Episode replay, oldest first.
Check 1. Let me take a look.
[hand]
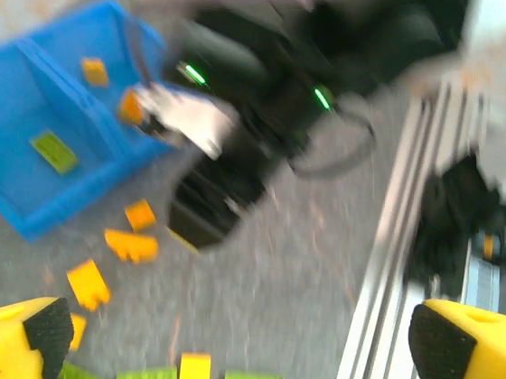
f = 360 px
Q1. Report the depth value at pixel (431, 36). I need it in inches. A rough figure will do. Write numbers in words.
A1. Seven inches.

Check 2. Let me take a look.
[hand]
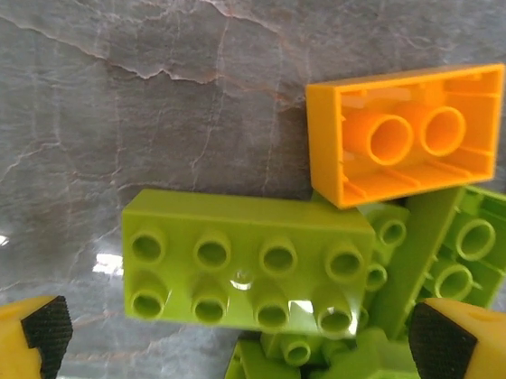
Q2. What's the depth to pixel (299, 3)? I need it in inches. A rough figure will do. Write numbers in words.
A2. Four inches.

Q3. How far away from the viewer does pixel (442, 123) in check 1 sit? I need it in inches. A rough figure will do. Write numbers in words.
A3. Twenty-five inches.

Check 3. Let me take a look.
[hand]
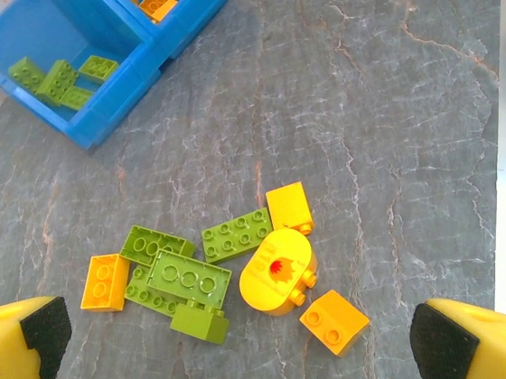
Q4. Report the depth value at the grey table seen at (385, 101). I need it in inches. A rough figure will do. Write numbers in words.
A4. Thirteen inches.

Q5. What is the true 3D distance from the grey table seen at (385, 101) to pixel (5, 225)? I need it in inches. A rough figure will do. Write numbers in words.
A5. Eighteen inches.

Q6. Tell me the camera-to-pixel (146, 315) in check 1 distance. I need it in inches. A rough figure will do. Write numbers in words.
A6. Sixteen inches.

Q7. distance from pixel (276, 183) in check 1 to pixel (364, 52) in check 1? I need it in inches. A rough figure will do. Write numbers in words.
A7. Fourteen inches.

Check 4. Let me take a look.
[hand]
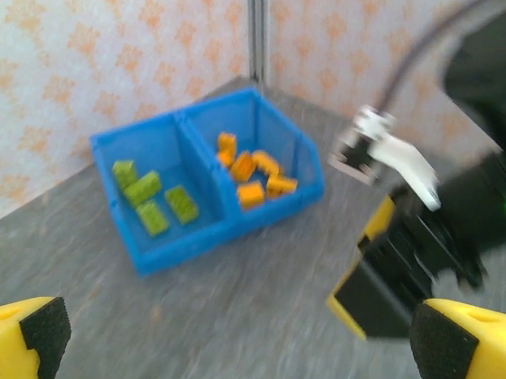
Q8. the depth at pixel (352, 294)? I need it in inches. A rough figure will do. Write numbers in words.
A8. Nine inches.

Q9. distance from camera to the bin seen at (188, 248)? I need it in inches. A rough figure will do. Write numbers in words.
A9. Nineteen inches.

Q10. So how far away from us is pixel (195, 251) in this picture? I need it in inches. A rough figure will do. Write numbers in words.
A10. Twenty inches.

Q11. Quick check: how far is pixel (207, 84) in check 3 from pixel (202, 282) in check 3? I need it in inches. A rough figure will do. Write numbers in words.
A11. Ten inches.

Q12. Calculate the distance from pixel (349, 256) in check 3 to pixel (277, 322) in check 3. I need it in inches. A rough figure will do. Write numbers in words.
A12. Three inches.

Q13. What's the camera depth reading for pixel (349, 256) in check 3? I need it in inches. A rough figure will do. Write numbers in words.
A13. Eleven inches.

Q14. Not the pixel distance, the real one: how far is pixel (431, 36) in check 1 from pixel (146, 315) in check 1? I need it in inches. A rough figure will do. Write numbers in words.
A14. Fifteen inches.

